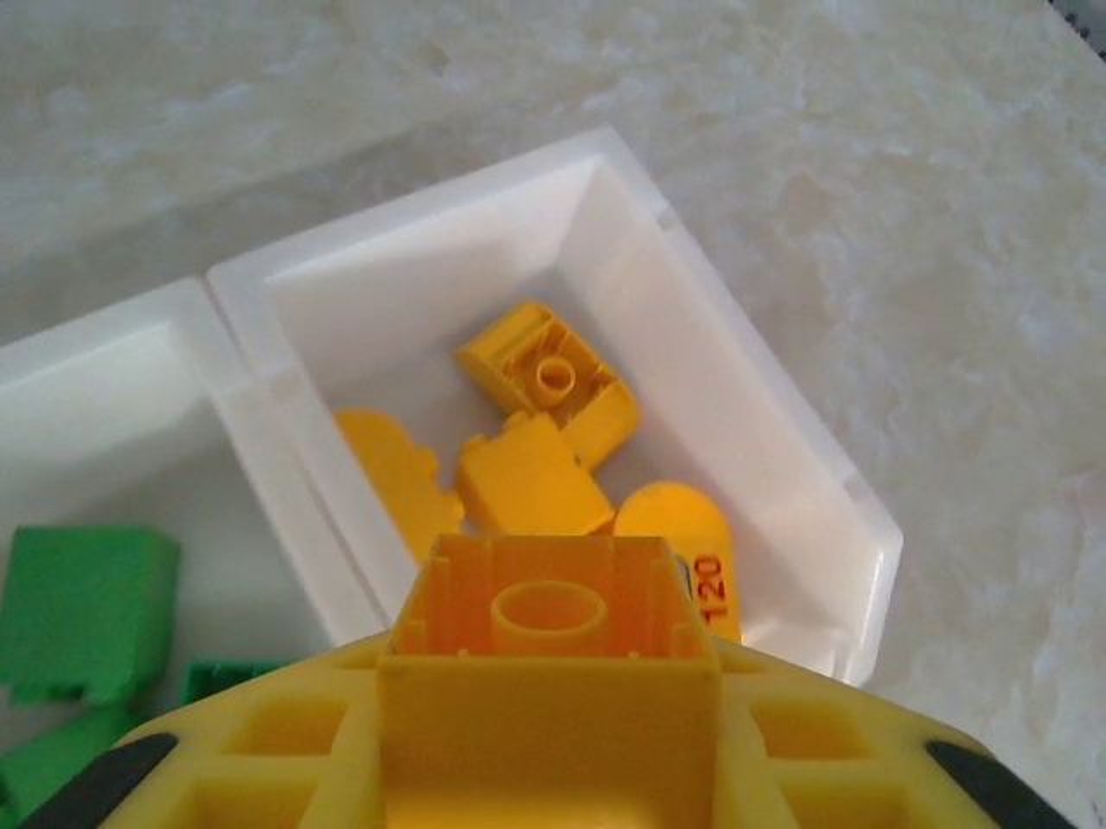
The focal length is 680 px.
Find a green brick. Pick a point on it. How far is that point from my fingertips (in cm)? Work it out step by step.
Where the fingertips would meet: pixel (547, 668), depth ≈ 9.4 cm
Green brick: pixel (87, 612), depth ≈ 16.8 cm
Forward = object depth - fingertip depth = 16.8 - 9.4 = 7.4 cm
Right of the fingertips ≈ -11.4 cm
Down from the fingertips ≈ 1.4 cm
Straight-line distance = √(forward² + right² + down²) = √(7.4² + (-11.4)² + 1.4²) = 13.7 cm
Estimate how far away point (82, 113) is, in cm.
25.1
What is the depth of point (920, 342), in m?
0.297
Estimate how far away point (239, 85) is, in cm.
26.9
